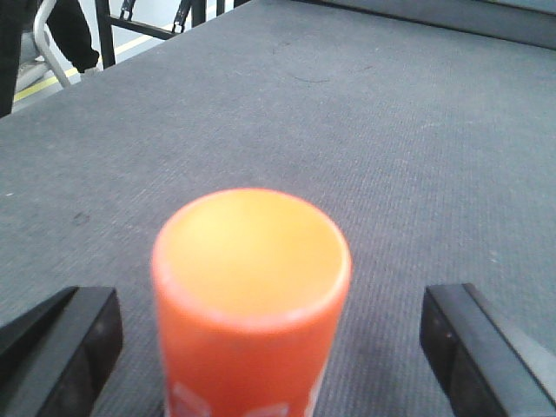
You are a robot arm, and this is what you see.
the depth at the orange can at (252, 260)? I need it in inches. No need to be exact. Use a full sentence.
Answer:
The orange can at (252, 260) appears at a camera distance of 3 inches.
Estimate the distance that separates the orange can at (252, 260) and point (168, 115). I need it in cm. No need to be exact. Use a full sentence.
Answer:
A string stretched from the orange can at (252, 260) to point (168, 115) would measure 21 centimeters.
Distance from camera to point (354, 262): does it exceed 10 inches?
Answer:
No.
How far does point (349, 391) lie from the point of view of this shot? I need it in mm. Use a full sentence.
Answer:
The distance from the camera to point (349, 391) is 136 millimeters.
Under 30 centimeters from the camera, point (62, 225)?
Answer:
Yes.
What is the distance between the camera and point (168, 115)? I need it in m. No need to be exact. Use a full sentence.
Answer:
The camera is separated from point (168, 115) by 0.27 meters.
